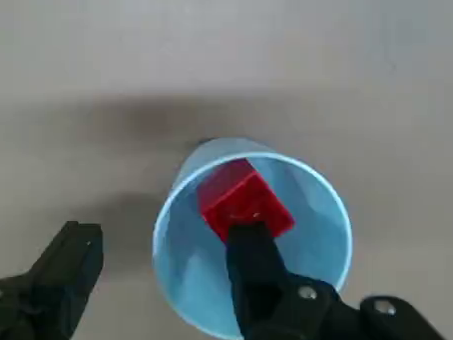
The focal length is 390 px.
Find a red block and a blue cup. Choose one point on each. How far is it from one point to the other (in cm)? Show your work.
Red block: at (233, 196), depth ≈ 17.0 cm
Blue cup: at (190, 261), depth ≈ 17.9 cm
Difference in the image plane ≈ 3.7 cm
Depth difference = 17.9 − 17.0 = 0.9 cm
Distance = √(difference in the image plane² + depth difference²) = √(3.7² + 0.9²) = 3.8 cm
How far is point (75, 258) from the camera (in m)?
0.114
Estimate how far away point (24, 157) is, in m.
0.218
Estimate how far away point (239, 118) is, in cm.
22.1
